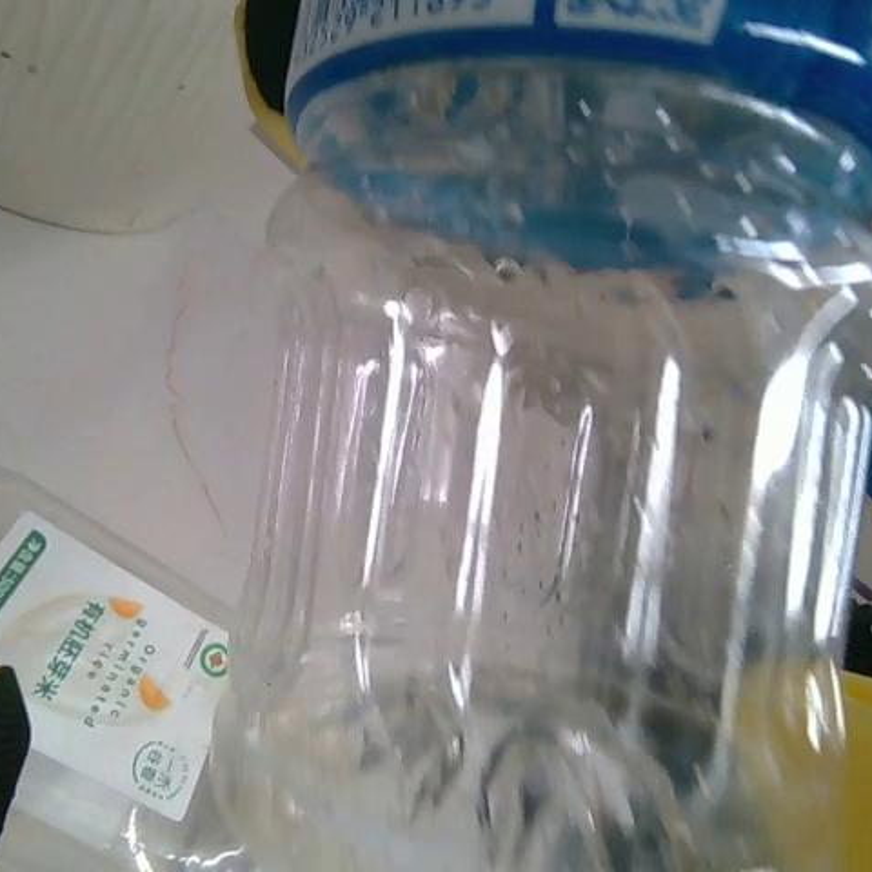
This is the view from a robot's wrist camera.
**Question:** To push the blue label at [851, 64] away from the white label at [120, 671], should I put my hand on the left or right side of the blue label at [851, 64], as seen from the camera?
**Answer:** Left

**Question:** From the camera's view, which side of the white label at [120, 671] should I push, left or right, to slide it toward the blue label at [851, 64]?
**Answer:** Left

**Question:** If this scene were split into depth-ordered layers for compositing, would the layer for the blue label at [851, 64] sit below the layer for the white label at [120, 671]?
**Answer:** No

